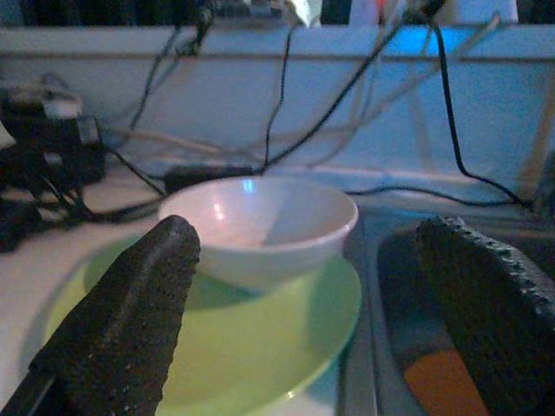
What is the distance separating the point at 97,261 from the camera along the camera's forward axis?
1.034 ft

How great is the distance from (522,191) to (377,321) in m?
0.362

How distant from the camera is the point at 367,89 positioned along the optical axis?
1.548ft

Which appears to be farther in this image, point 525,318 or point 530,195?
point 530,195

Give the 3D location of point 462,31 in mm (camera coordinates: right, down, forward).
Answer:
(222, -219, 418)

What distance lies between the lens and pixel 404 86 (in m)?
0.461

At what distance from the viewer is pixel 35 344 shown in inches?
9.42

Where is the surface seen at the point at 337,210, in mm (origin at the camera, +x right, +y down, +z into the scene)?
(52, -2, 305)

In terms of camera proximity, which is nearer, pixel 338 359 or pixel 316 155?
pixel 338 359

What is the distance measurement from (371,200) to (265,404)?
382mm

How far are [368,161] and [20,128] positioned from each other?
50.6 centimetres

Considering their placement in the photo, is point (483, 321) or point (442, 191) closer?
point (483, 321)

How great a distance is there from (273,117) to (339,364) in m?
0.376

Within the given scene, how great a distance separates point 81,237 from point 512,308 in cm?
42.7

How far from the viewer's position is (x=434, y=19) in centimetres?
44.0

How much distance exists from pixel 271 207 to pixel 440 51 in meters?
0.260

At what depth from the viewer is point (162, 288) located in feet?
0.254

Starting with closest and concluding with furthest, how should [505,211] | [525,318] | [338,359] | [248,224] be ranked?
[525,318] → [338,359] → [248,224] → [505,211]

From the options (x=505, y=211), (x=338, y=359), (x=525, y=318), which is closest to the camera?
(x=525, y=318)

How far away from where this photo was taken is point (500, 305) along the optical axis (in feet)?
0.221

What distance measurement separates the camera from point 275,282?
26.8 cm

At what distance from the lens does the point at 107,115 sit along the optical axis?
1.931 ft

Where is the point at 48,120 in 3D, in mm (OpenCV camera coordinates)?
(-332, -134, 508)
